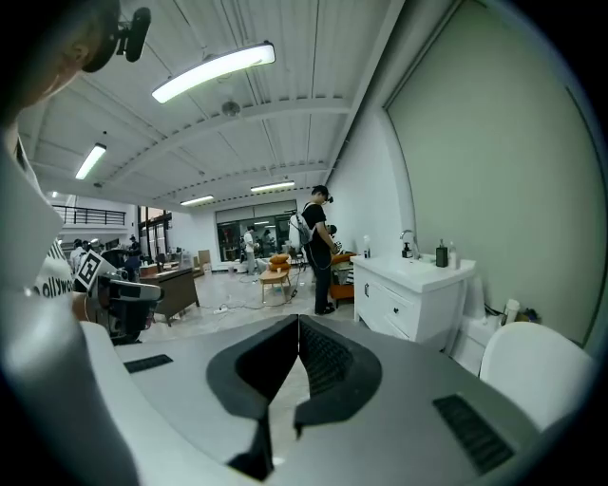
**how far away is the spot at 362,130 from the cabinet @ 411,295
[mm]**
About 2186 millimeters

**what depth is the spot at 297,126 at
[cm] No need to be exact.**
About 197 centimeters

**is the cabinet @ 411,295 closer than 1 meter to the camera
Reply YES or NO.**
YES

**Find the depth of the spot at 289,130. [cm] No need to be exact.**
About 203 centimeters

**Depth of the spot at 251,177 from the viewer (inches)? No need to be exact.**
About 135 inches

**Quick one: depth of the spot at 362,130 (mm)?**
About 1644 millimeters

